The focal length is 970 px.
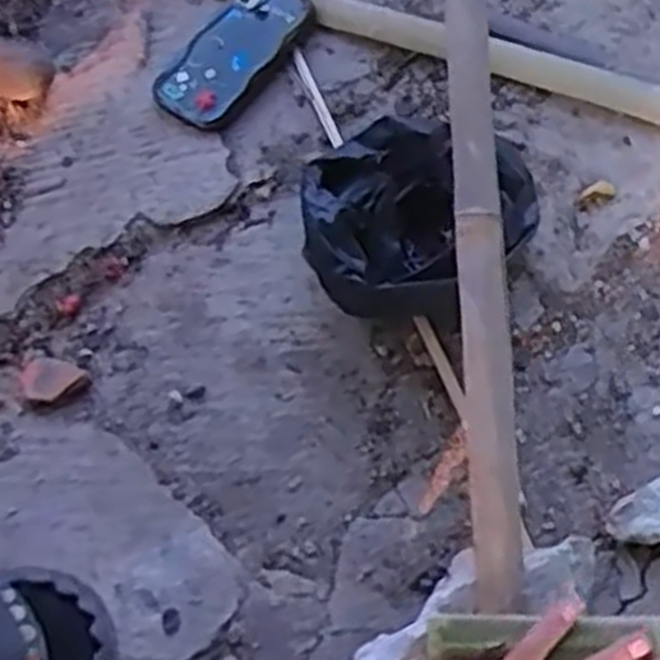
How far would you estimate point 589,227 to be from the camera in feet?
2.76

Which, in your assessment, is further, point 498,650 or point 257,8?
point 257,8

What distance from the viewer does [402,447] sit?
798 mm

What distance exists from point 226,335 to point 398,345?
145mm

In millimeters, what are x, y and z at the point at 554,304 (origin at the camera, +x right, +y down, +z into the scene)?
(191, -22, 822)

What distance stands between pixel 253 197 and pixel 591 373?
33.2 centimetres

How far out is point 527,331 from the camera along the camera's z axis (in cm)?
81.6

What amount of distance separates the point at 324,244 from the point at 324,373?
0.12 metres

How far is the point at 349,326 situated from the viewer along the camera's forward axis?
830 mm

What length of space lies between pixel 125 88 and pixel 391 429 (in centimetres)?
41.4

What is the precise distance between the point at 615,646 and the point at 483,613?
0.09 m

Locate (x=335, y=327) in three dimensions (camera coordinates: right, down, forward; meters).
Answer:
(0.006, -0.005, 0.832)

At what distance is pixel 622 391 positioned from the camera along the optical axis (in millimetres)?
794

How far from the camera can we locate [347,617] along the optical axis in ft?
2.49

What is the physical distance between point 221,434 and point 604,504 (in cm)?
30.3

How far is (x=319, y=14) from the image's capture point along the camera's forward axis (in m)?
0.93

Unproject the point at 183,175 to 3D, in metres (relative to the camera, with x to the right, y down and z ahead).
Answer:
(-0.131, -0.141, 0.885)

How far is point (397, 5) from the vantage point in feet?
3.08

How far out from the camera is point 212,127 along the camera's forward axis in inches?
35.27
